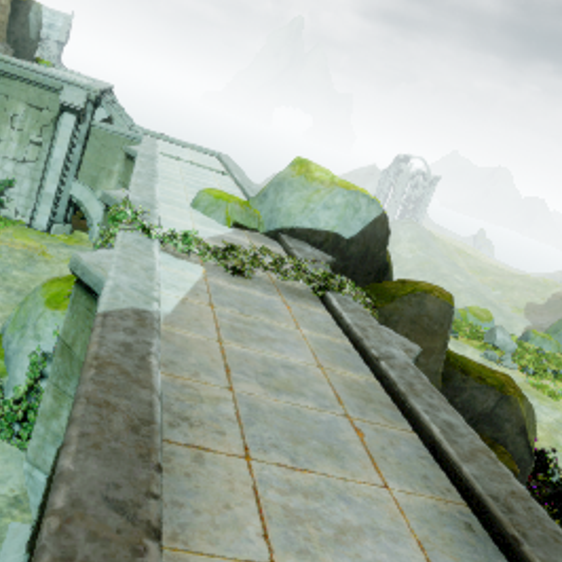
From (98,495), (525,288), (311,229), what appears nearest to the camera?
(98,495)

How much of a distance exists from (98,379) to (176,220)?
8.84 meters

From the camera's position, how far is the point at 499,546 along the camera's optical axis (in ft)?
18.0

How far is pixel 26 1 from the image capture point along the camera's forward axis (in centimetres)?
2852

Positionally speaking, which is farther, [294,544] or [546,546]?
[546,546]

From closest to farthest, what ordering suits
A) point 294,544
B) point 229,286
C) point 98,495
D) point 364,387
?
point 98,495 → point 294,544 → point 364,387 → point 229,286

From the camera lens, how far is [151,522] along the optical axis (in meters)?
4.05

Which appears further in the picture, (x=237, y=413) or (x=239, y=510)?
(x=237, y=413)

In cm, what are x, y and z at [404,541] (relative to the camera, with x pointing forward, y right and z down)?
(523, 94, 199)

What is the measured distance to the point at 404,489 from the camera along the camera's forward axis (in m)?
6.06

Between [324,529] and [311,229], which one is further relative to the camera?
[311,229]

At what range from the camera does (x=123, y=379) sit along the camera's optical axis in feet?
18.8

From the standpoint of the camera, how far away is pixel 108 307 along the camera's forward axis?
7243 millimetres

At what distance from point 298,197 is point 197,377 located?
31.0ft

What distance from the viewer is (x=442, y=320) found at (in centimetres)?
1518

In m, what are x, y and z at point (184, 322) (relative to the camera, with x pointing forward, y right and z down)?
(8.31, -1.18, 0.50)

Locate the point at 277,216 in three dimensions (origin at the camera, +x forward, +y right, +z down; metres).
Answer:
(15.83, -0.08, -1.52)

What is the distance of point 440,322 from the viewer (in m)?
15.2

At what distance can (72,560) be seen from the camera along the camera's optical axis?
11.6 feet

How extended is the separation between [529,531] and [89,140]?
975 inches

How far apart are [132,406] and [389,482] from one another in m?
2.41

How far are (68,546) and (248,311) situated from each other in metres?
6.12

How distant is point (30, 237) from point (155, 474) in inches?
916
